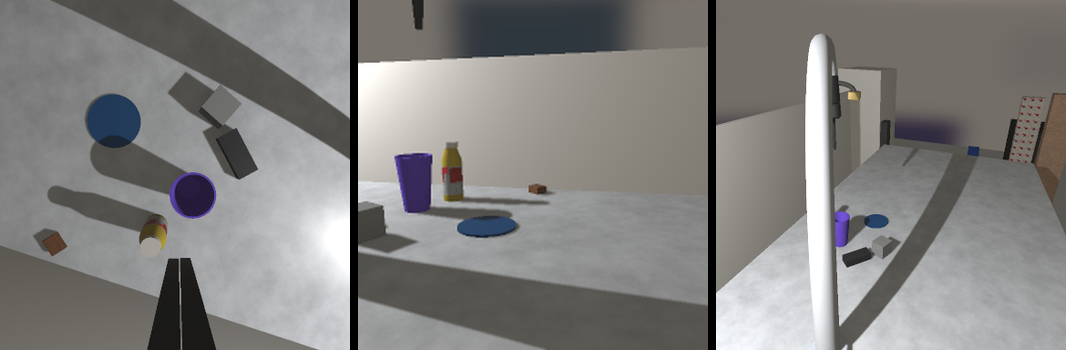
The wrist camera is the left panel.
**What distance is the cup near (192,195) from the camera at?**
Approximately 50.8 centimeters.

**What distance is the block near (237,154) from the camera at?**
Approximately 48.4 centimeters.

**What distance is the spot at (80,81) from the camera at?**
Approximately 49.9 centimeters.

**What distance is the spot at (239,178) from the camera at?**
Approximately 48.6 centimeters.

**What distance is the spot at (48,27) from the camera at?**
Approximately 49.3 centimeters.

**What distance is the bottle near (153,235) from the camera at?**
Approximately 39.5 centimeters.

